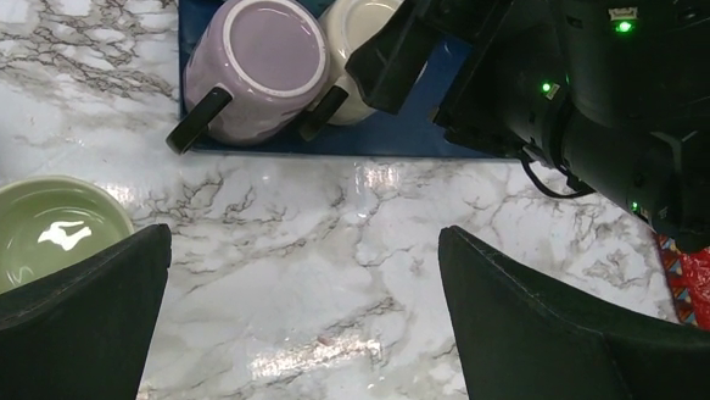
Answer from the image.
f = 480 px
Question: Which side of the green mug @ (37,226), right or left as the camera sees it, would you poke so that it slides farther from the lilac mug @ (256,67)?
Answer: Right.

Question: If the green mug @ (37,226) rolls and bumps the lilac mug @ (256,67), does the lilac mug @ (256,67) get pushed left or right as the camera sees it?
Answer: Right.

